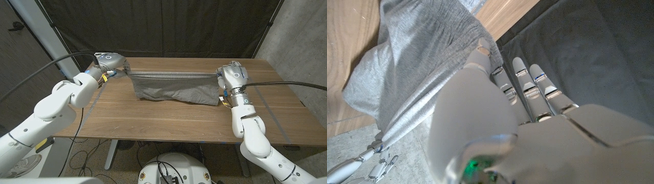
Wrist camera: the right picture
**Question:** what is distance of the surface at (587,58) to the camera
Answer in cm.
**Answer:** 44.1 cm.

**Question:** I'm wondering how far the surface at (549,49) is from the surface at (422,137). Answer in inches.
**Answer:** 42.4 in.

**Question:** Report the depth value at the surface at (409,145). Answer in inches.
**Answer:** 34.2 in.

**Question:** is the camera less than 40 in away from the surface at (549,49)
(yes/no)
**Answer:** Yes.

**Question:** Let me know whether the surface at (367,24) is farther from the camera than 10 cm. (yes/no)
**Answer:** Yes.

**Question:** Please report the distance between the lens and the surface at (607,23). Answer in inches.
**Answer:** 15.8 in.

